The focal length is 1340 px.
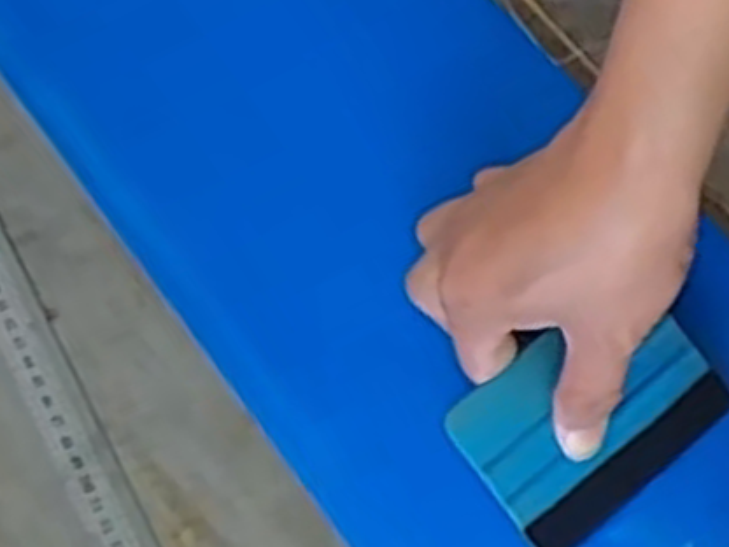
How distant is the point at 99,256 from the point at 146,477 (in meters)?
0.099

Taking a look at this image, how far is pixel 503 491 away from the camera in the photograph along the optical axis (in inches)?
19.90

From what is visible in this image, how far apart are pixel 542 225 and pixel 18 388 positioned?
24.2 cm

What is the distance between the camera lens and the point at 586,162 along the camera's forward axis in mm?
432

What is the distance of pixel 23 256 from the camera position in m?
0.586

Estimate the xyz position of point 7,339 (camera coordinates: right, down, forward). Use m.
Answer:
(-0.149, 0.027, 0.572)

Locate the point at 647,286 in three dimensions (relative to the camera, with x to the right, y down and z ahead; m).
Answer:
(0.095, 0.004, 0.446)

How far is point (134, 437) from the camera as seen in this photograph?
21.58 inches

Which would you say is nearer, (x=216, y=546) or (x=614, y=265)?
(x=614, y=265)

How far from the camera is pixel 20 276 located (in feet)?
1.911

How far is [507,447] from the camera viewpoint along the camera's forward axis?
1.654 ft

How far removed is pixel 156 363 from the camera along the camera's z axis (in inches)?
21.90

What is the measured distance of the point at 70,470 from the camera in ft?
1.794

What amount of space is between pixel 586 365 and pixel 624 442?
0.055 m

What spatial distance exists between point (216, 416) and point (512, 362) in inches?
4.90

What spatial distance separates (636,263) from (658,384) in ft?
0.303

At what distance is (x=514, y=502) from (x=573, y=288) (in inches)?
3.97

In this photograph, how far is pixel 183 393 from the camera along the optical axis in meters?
0.550

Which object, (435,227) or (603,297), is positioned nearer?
(603,297)

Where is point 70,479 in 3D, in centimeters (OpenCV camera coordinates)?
(-11.6, 8.2, 54.5)
